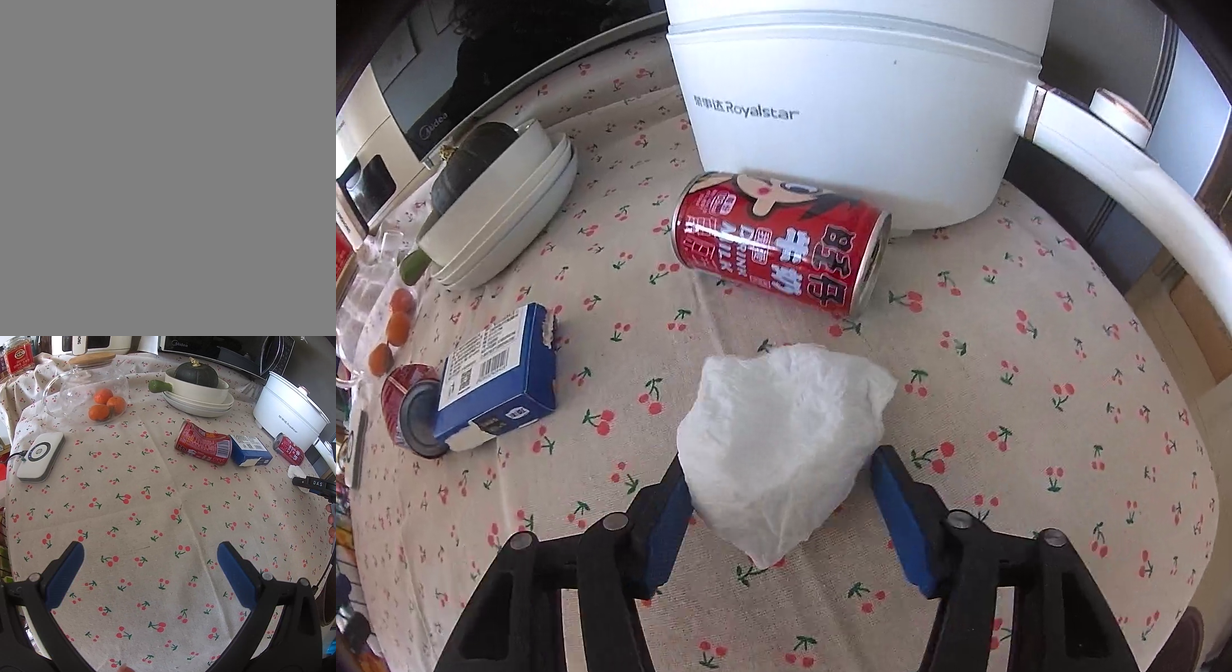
camera-to-crushed can seen at 204,447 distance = 0.211 metres
nearer the camera, the surface at 24,544 or the white charger seen at 40,455 = The surface at 24,544
the surface at 141,480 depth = 0.201 metres
camera-to-surface at 224,596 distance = 0.153 metres
